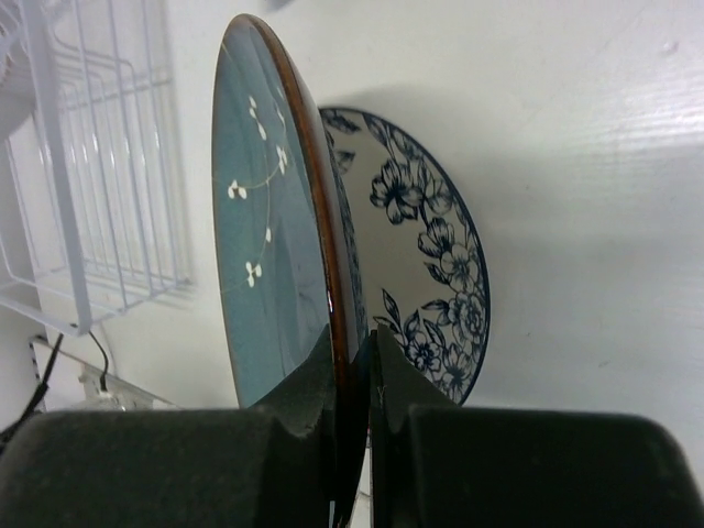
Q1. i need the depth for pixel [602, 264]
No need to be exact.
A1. In camera coordinates, pixel [602, 264] has a depth of 210 mm.

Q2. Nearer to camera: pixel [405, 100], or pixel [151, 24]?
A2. Pixel [405, 100] and pixel [151, 24] differ in depth, and the closer of them is pixel [405, 100].

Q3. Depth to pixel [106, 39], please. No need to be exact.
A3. Looking through the camera, pixel [106, 39] is about 440 mm away.

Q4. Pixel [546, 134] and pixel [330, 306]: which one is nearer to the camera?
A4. Looking at pixel [546, 134] and pixel [330, 306], the camera sits closer to pixel [330, 306].

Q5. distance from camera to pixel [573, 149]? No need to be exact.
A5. Looking through the camera, pixel [573, 149] is about 208 mm away.

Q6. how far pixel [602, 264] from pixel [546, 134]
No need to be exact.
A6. The straight-line distance between pixel [602, 264] and pixel [546, 134] is 70 mm.

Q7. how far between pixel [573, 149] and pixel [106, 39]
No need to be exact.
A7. A string stretched from pixel [573, 149] to pixel [106, 39] would measure 466 mm.

